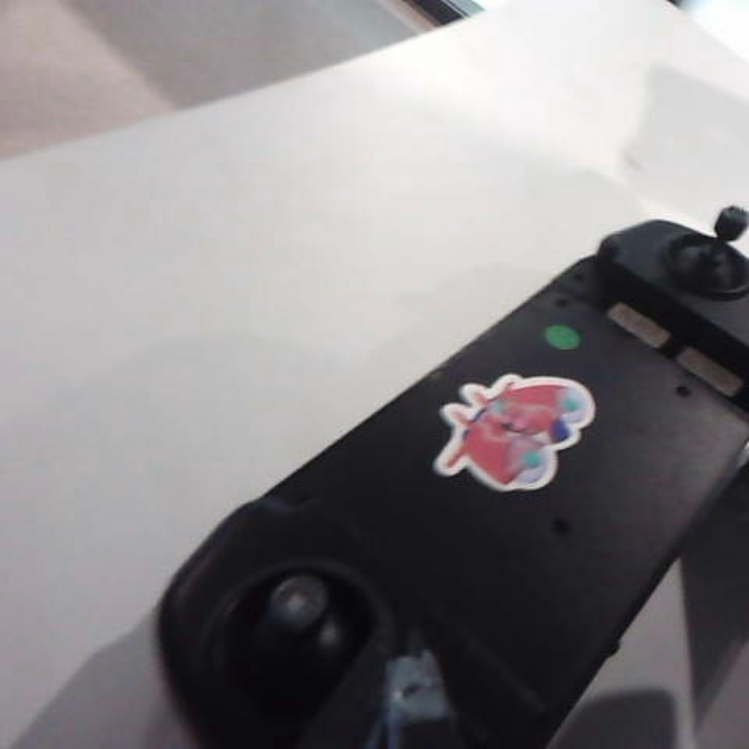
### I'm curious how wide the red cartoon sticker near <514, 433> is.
3.7 cm.

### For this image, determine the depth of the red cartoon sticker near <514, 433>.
18.7 cm.

